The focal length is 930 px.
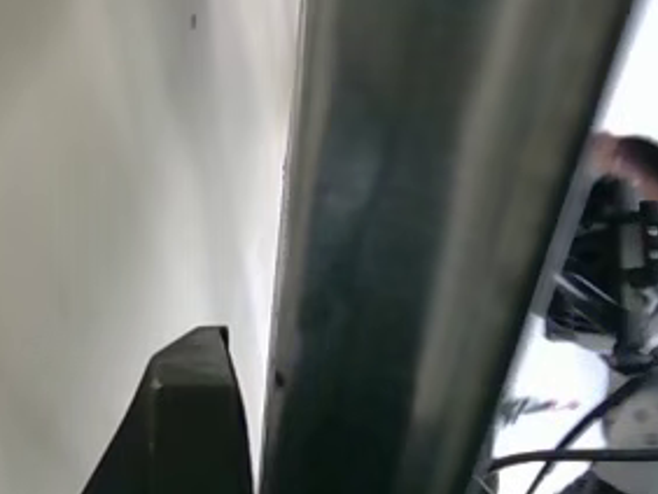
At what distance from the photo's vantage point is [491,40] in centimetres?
5.2

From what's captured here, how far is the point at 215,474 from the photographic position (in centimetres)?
6.9

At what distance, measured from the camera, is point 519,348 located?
59 millimetres

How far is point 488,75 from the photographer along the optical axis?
5.2cm
